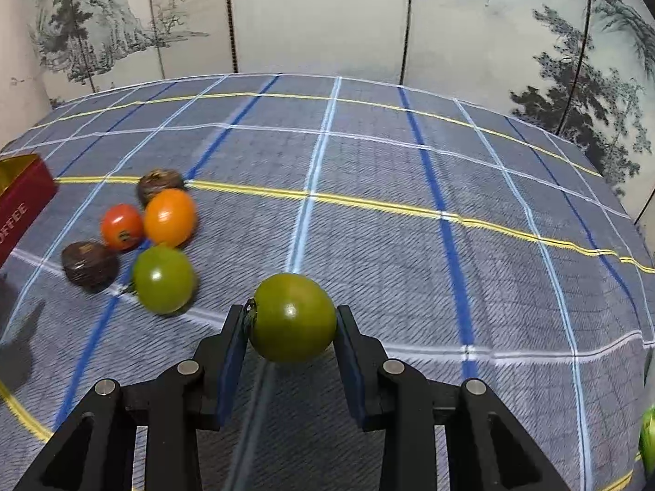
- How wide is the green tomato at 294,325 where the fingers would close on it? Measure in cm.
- 3.0 cm
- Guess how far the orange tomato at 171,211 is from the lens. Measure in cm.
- 16.4 cm
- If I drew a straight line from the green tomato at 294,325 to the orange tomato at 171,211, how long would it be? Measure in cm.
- 11.1 cm
